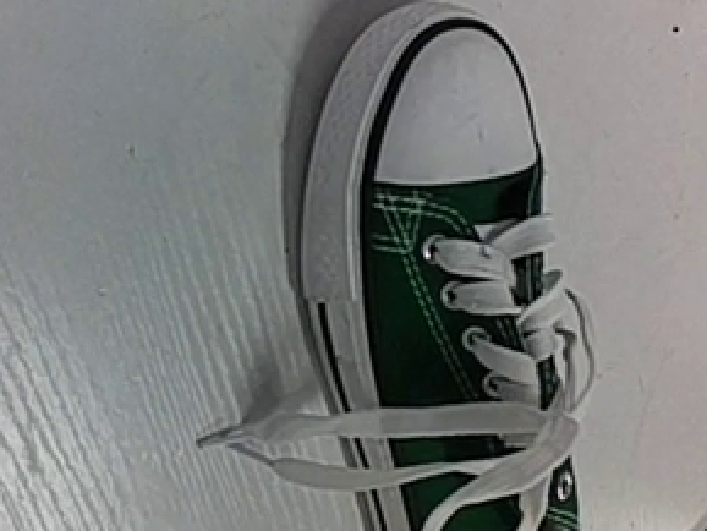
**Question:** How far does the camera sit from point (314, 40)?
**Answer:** 0.266 m

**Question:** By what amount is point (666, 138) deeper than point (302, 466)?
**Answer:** 0.162 m

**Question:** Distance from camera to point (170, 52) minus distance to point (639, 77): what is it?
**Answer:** -0.164 m

